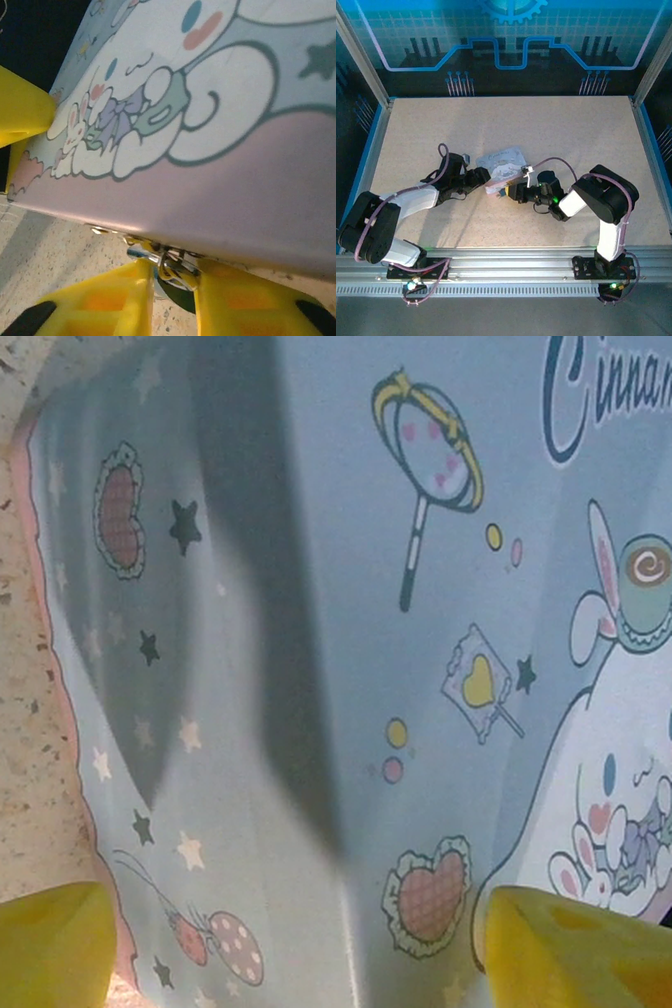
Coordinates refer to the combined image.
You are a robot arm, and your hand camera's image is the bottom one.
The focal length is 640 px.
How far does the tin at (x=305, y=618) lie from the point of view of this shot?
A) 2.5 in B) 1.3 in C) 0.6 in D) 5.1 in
A
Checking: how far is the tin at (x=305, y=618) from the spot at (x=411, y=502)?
0.7 in
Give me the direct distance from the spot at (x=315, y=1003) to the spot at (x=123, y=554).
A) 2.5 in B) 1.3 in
A
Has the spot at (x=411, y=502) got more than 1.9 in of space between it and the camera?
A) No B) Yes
B
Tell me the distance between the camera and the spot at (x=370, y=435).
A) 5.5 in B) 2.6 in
B
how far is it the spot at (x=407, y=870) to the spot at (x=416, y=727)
0.7 in
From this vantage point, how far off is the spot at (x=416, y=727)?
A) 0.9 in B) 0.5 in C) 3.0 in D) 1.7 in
C
